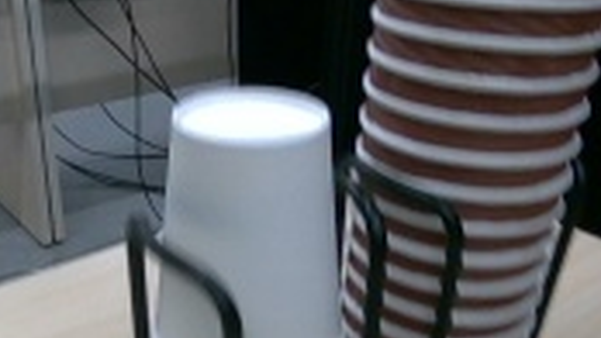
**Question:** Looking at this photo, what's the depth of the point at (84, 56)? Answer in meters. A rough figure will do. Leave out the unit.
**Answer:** 1.64

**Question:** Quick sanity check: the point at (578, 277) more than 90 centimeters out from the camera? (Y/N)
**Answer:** N

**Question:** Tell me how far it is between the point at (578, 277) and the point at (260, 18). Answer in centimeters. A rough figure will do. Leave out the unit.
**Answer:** 104

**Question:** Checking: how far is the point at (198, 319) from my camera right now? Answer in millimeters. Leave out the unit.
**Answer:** 255

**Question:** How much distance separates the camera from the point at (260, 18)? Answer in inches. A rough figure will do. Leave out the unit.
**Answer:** 56

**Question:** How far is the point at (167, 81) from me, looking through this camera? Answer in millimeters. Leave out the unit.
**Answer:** 1795

